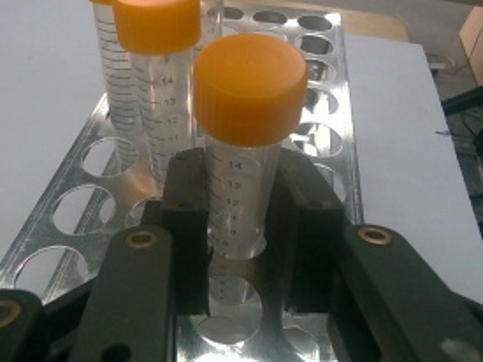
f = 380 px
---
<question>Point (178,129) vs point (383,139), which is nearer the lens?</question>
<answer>point (178,129)</answer>
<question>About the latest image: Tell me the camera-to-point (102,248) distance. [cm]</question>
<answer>9.5</answer>
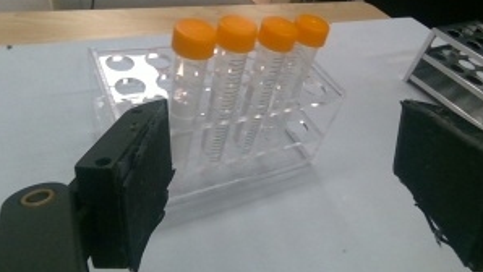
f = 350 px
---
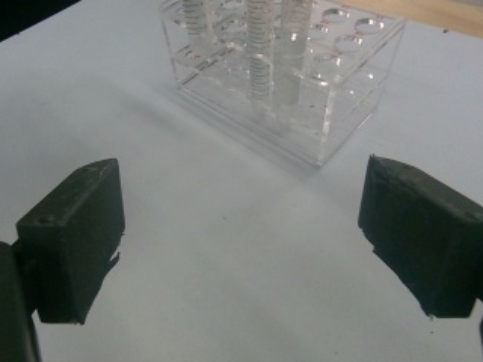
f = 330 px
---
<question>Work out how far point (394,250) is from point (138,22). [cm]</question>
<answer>38.4</answer>
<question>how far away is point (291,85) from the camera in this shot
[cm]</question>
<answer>21.3</answer>
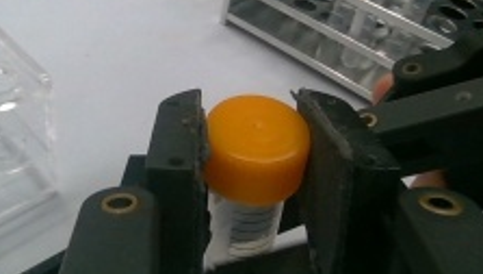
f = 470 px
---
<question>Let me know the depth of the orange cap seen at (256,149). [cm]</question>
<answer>9.7</answer>
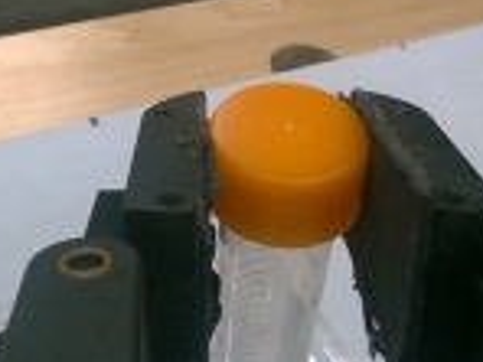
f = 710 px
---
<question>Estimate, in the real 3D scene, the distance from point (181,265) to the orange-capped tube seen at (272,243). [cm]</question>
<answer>1.9</answer>
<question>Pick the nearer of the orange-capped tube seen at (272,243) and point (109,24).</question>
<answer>orange-capped tube seen at (272,243)</answer>
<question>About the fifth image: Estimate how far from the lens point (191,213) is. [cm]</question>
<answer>7.7</answer>
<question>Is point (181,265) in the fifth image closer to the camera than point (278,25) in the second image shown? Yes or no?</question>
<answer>yes</answer>
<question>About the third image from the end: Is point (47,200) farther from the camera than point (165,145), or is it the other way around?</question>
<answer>point (165,145)</answer>
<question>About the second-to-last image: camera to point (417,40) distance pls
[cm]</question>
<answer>32.4</answer>
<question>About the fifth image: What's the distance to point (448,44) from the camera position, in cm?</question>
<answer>44.2</answer>
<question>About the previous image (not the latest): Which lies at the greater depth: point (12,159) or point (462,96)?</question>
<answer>point (12,159)</answer>
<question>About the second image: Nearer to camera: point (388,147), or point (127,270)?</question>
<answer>point (127,270)</answer>
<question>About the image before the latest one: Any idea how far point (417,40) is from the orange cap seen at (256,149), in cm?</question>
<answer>26.2</answer>
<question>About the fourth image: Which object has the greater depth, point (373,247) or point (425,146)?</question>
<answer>point (425,146)</answer>
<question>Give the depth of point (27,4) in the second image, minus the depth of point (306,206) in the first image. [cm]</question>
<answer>154.6</answer>
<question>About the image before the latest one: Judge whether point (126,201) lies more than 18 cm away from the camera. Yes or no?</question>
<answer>no</answer>
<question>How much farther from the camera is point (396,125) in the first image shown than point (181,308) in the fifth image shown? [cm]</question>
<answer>20.0</answer>
